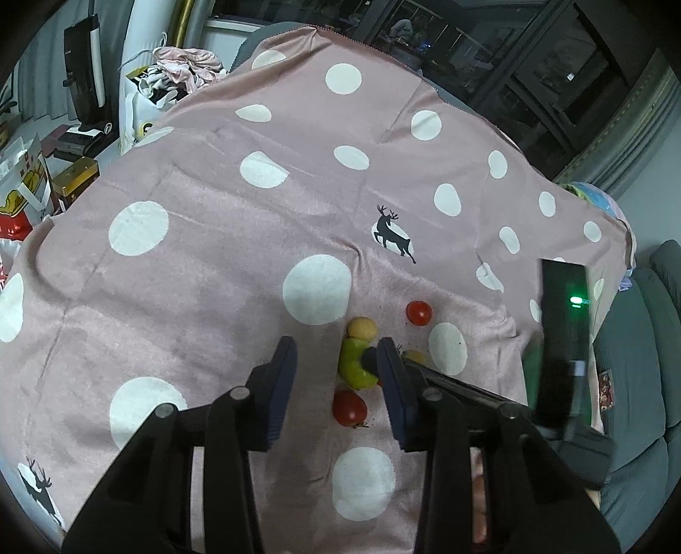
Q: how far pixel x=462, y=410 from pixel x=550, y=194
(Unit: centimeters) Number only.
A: 73.6
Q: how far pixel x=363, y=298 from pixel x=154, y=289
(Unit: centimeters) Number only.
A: 20.7
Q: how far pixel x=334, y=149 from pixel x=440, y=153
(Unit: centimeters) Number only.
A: 22.0
